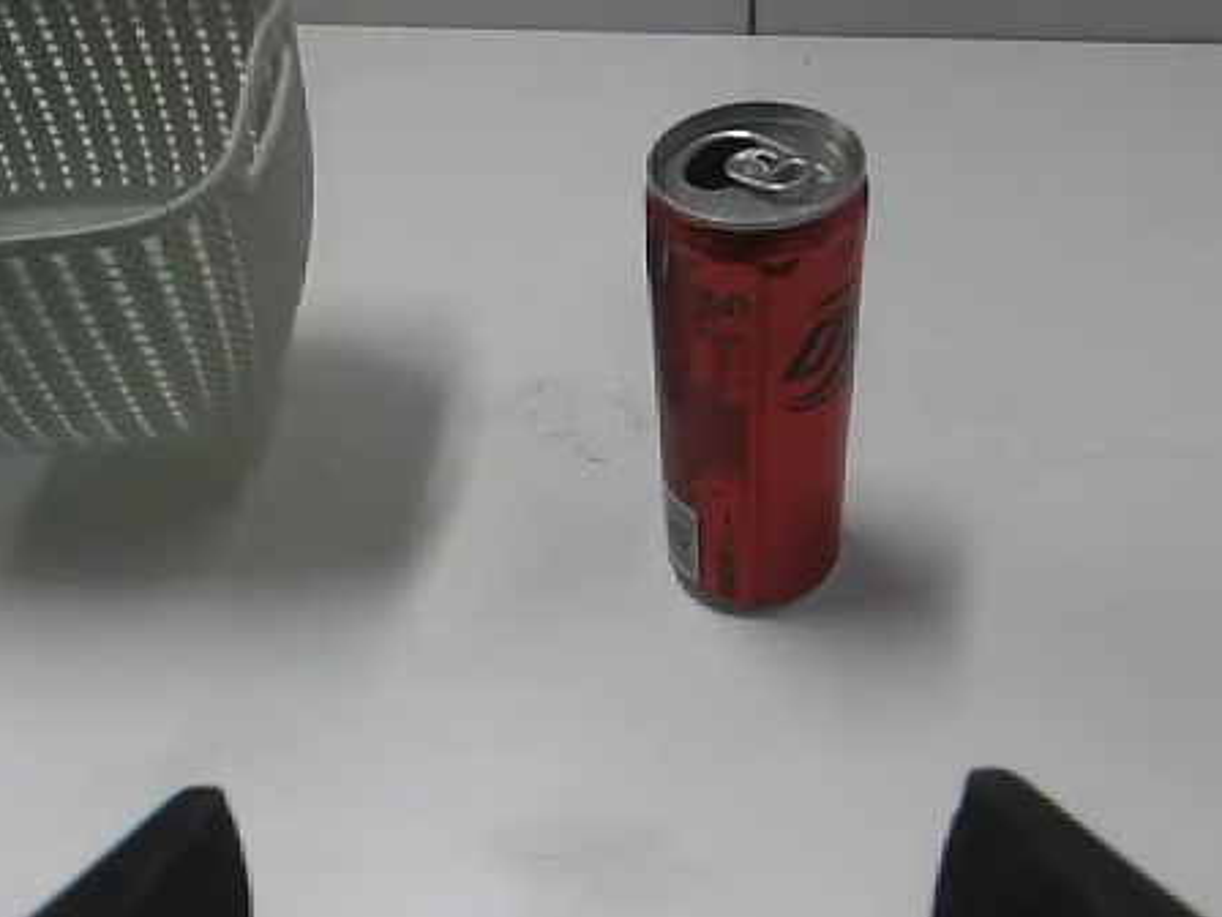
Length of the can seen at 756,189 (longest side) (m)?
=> Best guess, 0.141 m.
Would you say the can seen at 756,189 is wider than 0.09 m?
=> no
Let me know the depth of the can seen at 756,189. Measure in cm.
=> It's roughly 30.7 cm from the lens.
